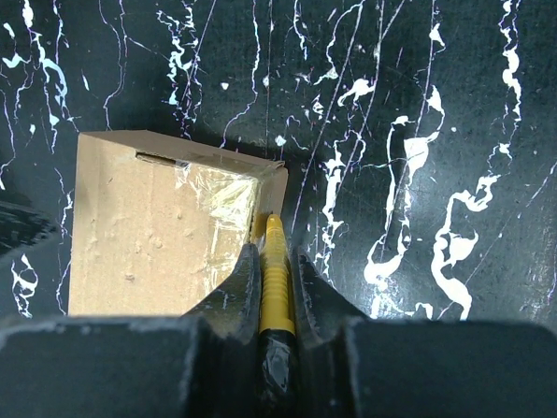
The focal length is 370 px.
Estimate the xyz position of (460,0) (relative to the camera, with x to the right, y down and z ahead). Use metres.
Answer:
(0.095, -0.108, 0.187)

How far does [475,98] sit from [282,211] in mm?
127

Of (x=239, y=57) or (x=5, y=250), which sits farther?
(x=239, y=57)

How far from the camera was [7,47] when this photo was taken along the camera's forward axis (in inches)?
10.30

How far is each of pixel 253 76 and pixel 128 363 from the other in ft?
0.70

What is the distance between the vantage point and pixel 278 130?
22.5 centimetres

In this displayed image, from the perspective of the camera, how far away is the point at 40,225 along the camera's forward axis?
0.17 metres

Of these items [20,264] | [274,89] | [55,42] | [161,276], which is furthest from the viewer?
[20,264]

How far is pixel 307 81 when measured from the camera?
215mm

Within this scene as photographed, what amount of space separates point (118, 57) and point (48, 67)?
0.189ft

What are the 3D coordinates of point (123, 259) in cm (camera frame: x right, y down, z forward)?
(-8.4, 2.8, 20.0)

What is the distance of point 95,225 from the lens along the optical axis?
200mm

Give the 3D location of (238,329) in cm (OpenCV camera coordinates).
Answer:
(-0.8, 2.4, 7.2)

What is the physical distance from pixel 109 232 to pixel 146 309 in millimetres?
47

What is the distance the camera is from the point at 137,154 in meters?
0.18

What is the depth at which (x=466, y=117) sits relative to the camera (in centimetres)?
19.8

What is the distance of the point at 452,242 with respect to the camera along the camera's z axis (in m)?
0.21

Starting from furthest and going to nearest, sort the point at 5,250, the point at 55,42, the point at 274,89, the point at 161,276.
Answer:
the point at 55,42 > the point at 274,89 > the point at 161,276 > the point at 5,250

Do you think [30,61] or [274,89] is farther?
[30,61]

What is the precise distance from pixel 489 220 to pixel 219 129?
6.71 inches

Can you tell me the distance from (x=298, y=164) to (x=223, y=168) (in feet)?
0.21

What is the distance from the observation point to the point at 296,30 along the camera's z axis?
21.1cm

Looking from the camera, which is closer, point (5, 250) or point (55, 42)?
point (5, 250)
